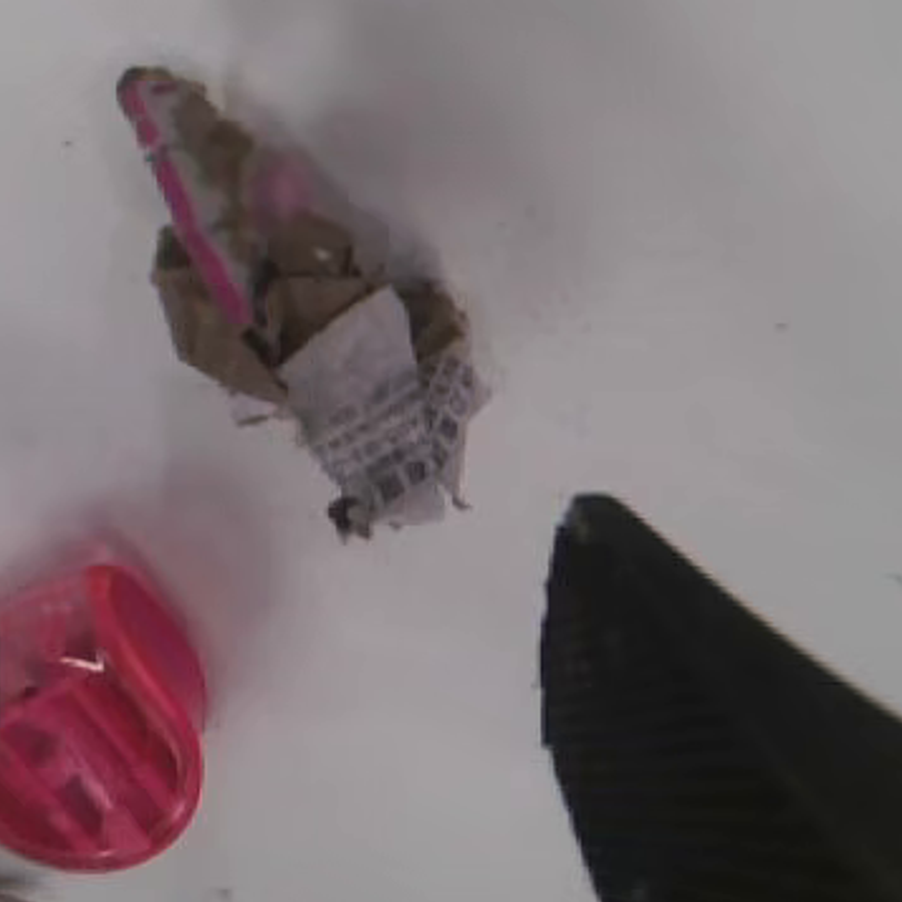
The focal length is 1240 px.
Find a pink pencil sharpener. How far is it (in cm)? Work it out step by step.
Position in the image: (92, 716)
Opposite edges: (79, 874), (116, 557)
Size in pixels = √((116 − 79)² + (874 − 557)²) = 319 px
Real size ≈ 4.6 cm
Distance = focal length × real size ÷ size in pixels = 1240 × 4.6 ÷ 319 = 17.9 cm
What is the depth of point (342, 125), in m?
0.162
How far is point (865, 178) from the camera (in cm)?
16.4
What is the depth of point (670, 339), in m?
0.172
